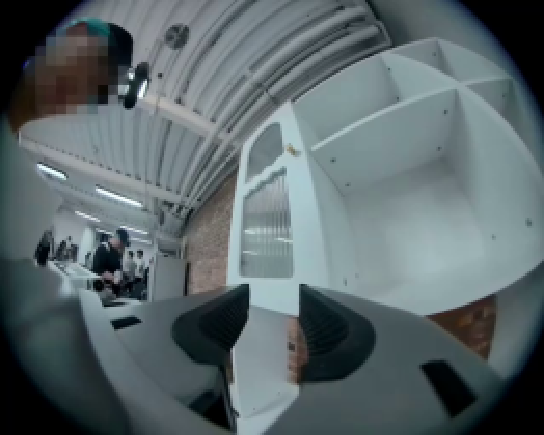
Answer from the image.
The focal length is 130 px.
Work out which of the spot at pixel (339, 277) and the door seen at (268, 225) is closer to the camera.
Of the spot at pixel (339, 277) and the door seen at (268, 225), the camera is closer to the spot at pixel (339, 277).
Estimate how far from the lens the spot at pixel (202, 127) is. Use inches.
The camera sees the spot at pixel (202, 127) at a depth of 43.5 inches.
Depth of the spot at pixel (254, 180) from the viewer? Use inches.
In camera coordinates, the spot at pixel (254, 180) has a depth of 15.0 inches.
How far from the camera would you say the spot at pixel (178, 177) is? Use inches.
Seen from the camera, the spot at pixel (178, 177) lies at a depth of 80.0 inches.
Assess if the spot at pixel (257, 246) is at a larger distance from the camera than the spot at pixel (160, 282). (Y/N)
N
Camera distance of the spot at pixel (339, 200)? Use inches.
The spot at pixel (339, 200) is at a depth of 13.7 inches.
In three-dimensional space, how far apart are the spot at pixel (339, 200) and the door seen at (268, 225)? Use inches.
The direct distance between the spot at pixel (339, 200) and the door seen at (268, 225) works out to 8.7 inches.
